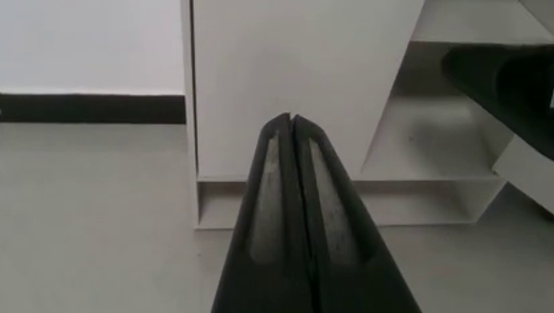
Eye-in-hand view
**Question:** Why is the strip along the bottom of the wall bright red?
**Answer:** The strip along the bottom of the wall is black, not red.

**Question:** The point at (553, 103) and the spot at pixel (390, 6): distance (meters)? Tell me briefly.
**Answer:** Best guess: 0.196 m.

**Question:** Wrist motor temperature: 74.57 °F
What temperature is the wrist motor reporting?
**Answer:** The wrist motor is reporting 74.57 °F.

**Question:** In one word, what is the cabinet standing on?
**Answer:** Floor

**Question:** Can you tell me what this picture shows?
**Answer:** A closed dark gripper points toward a pale cabinet with open shelves, standing on a grey floor by a white wall, with another dark object at the right edge.

**Question:** hey which is further back, the spot at pixel (148, 24) or the spot at pixel (402, 10)
Answer in a sentence.
**Answer:** The spot at pixel (148, 24) sits farther back.

**Question:** Give me the range from the camera to the point at (553, 103). Report lengths in meters. Tell me briefly.
**Answer:** Depth: 0.431 m.

